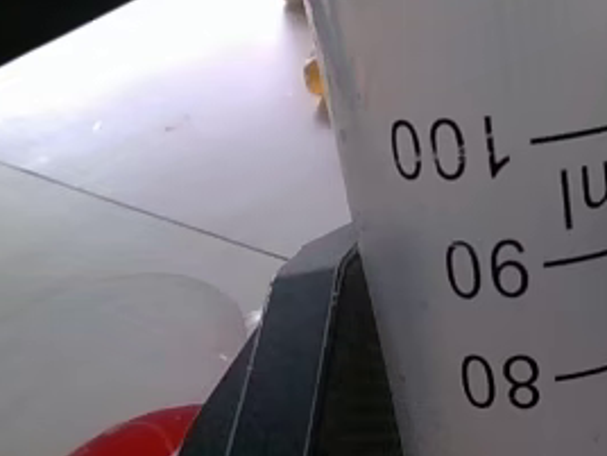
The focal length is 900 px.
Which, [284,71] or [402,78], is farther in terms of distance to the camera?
[284,71]

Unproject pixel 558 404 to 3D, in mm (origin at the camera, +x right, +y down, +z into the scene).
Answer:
(22, 15, 76)

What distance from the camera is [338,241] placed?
3.55 inches

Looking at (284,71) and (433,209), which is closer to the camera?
(433,209)

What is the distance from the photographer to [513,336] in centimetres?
7.4

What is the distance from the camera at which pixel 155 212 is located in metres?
0.428

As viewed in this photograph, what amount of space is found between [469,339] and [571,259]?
1.1 cm

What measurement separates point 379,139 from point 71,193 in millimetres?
410

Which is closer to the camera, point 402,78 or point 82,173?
point 402,78

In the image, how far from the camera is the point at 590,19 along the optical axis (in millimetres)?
66

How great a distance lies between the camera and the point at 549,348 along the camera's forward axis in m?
0.074

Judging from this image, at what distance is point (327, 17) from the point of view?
75 mm

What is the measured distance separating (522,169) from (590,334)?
1.6 centimetres

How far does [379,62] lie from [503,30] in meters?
0.011

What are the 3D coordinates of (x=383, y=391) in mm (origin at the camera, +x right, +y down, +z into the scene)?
(8, 15, 84)

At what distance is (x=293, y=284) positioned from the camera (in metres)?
0.085

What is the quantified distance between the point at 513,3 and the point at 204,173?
0.393 meters

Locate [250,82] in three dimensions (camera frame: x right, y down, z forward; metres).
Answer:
(-0.031, -0.088, 0.552)

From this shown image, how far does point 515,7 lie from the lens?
0.066m

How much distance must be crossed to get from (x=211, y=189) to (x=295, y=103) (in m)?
0.101

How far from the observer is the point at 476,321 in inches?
2.93
